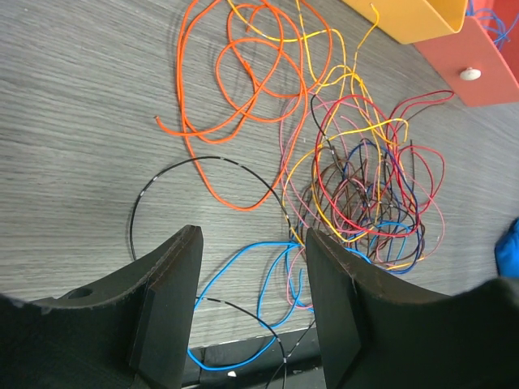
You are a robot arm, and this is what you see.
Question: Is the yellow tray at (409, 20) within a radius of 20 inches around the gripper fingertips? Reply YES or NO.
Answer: YES.

